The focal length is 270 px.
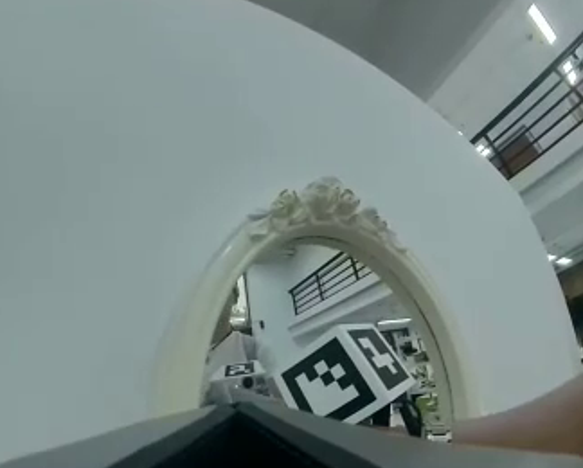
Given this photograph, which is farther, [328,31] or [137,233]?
[328,31]

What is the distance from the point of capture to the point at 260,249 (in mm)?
361

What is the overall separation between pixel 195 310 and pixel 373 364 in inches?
7.49

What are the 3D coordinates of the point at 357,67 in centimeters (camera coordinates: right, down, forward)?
(29.8, -70.3, 111.2)

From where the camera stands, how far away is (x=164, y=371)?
0.230 metres

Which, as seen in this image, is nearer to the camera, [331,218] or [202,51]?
[331,218]

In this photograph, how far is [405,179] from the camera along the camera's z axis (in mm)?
689

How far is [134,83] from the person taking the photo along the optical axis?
1.449 feet

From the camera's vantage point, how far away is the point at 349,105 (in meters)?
0.790

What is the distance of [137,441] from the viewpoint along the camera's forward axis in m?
0.058

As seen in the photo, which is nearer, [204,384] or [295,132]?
[204,384]

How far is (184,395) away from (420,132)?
1.099 meters

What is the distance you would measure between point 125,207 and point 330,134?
18.78 inches

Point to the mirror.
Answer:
(339, 305)

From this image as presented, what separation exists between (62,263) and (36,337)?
88 millimetres

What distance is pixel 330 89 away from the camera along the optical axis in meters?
0.799

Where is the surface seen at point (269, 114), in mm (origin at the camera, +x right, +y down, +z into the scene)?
(-40, -251, 559)

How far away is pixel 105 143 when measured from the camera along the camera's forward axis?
342 mm
